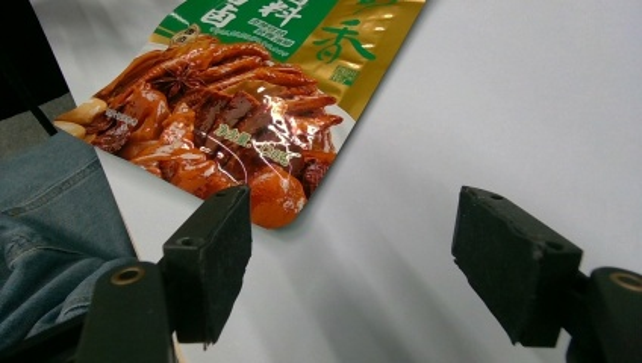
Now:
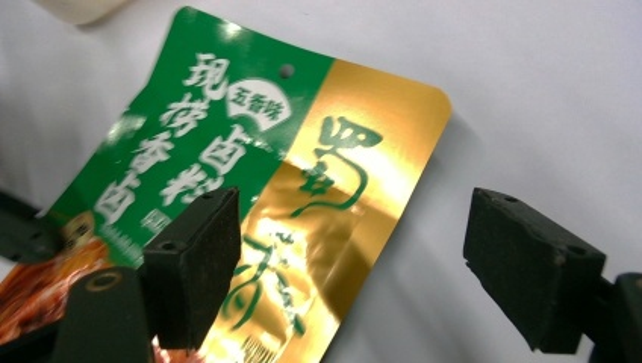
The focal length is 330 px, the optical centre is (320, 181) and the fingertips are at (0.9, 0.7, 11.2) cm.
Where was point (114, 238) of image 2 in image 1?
[223, 33]
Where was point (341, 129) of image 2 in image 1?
out of view
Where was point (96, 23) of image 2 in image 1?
out of view
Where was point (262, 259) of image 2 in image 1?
[338, 34]
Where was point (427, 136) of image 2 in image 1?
out of view
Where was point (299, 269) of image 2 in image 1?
[365, 34]
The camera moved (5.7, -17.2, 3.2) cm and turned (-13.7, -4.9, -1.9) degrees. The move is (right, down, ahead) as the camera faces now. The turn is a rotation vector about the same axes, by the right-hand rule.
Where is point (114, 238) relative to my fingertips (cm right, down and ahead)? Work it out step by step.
Same point in image 1: (223, 33)
Lens distortion: small
Without the rotation = (223, 33) rotated by (13.7, 4.9, 1.9) degrees = (248, -74)
Disparity in y = -74 − 238 = -312 px
Pixels from centre = -74 − 181 = -255 px
Depth = (focal length × move down − pixels from centre × move ahead) ÷ disparity = (330 × (-17.2) − (-255) × 3.2) ÷ (-312) = (-5676 − (-816)) ÷ (-312) = -4860 ÷ (-312) = 15.6 cm
Right of the camera = (x − centre x) × depth ÷ focal length = (114 − 320) × 15.6 ÷ 330 = -9.7 cm
Down from the camera = (y − centre y) × depth ÷ focal length = (238 − 181) × 15.6 ÷ 330 = 2.7 cm
Offset = (right, down, depth) − fingertips = (-9.7, 2.7, 15.6) − (0.9, 0.7, 11.2) = (-10.6, 2.0, 4.4) cm
If I closed now, would that point be between the fingertips? no
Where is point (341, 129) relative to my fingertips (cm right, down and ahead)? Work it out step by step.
Same point in image 1: out of view, so can't triangulate
Depth by eye ≈ 15.1 cm
Right of the camera = (x − centre x) × depth ÷ focal length = (341 − 320) × 15.1 ÷ 330 = 1.0 cm
Down from the camera = (y − centre y) × depth ÷ focal length = (129 − 181) × 15.1 ÷ 330 = -2.4 cm
Offset = (right, down, depth) − fingertips = (1.0, -2.4, 15.1) − (0.9, 0.7, 11.2) = (0.1, -3.1, 3.9) cm
If I closed now, would that point be between the fingertips? no
